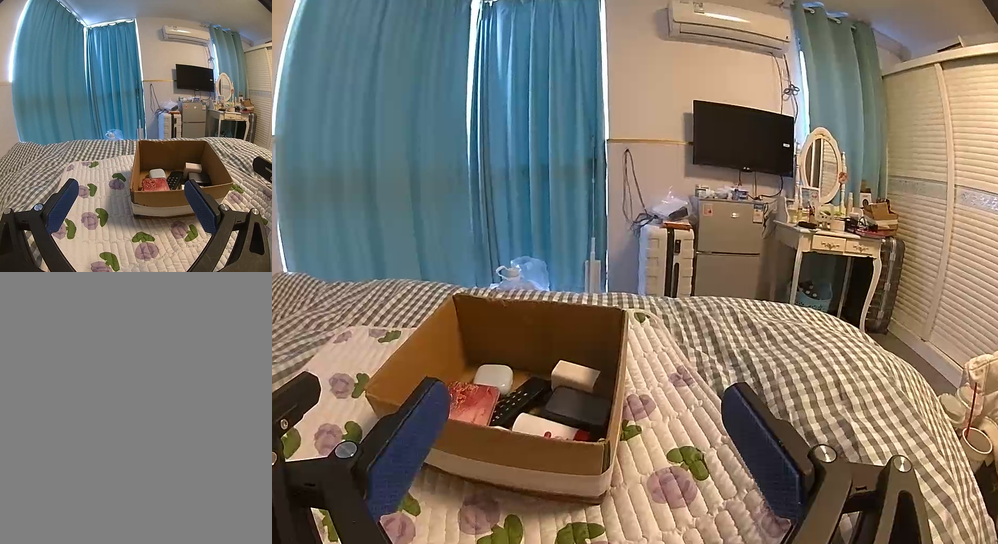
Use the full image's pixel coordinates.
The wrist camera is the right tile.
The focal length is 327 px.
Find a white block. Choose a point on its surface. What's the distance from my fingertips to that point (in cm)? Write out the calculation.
Where the fingertips would meet: pixel (589, 375), depth ≈ 12.9 cm
White block: pixel (575, 375), depth ≈ 33.6 cm
Forward = object depth − fingertip depth = 33.6 − 12.9 = 20.7 cm
Right of the fingertips ≈ -1.4 cm
Down from the fingertips ≈ 5.8 cm
Straight-line distance = √(forward² + right² + down²) = √(20.7² + (-1.4)² + 5.8²) = 21.5 cm
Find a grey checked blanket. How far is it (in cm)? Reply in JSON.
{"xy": [773, 354], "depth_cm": 36.7}
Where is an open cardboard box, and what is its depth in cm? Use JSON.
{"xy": [535, 455], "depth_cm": 21.1}
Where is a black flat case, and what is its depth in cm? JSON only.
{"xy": [578, 406], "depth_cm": 31.3}
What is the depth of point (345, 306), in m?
0.518
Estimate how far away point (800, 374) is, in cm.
30.0
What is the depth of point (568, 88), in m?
1.898
